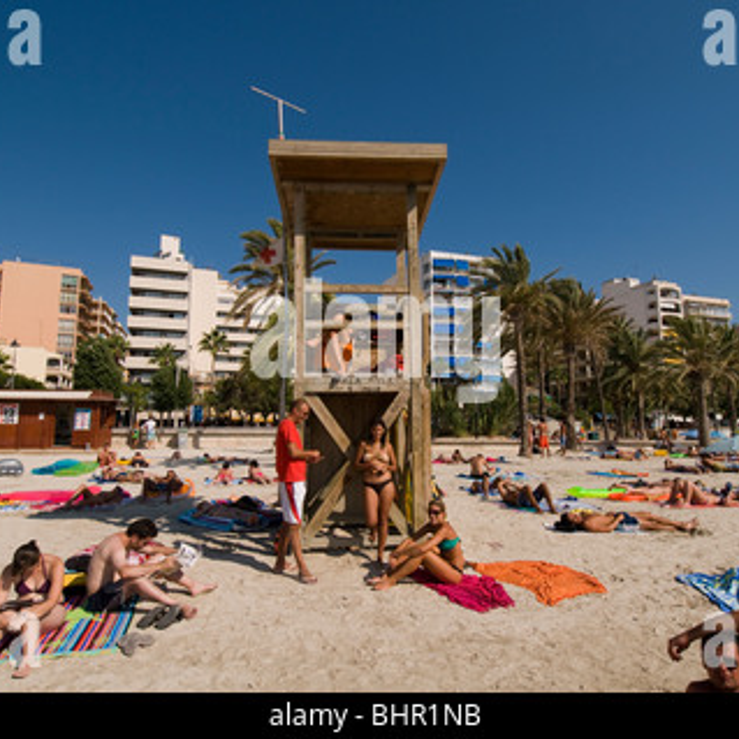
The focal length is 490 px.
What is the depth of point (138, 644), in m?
3.932
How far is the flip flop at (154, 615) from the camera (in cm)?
444.3
